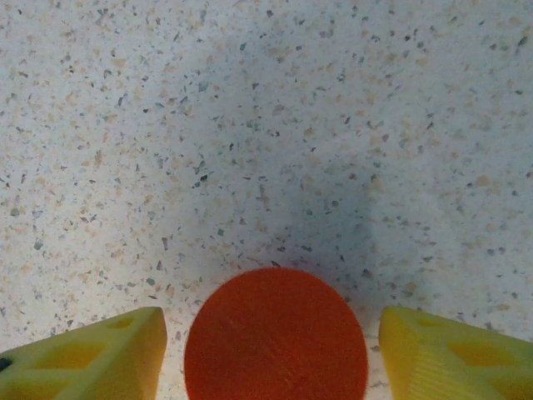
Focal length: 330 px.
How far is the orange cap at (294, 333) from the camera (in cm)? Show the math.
True size ~ 4.7 cm
Opposite edges: (189, 333), (362, 333)
Size in pixels = 362 - 189 = 173 px
Distance = focal length * true size / size in pixels = 330 * 4.7 / 173 = 9.0 cm
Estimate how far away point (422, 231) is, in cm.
10.4
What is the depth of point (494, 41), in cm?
10.2
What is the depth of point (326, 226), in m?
0.110
